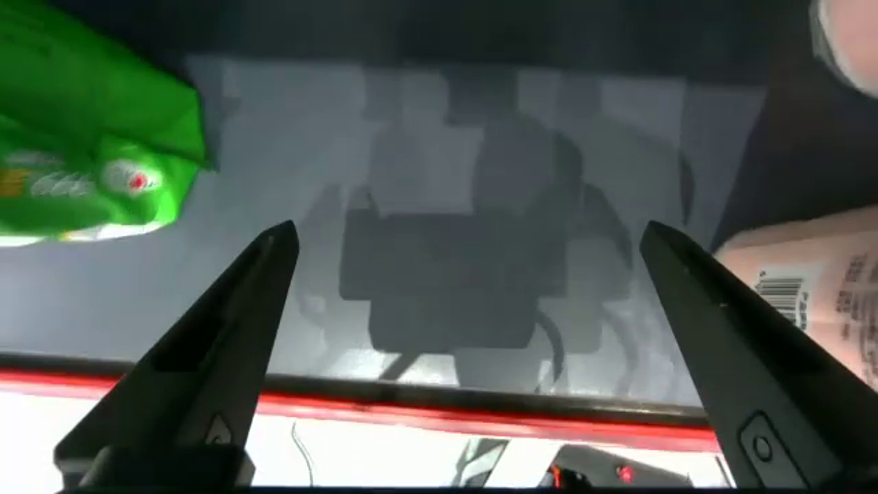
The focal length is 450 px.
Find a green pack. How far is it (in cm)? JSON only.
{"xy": [82, 163], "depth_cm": 14.0}
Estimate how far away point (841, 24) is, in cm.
16.4
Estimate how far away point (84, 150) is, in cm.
13.9
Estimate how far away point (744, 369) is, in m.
0.083
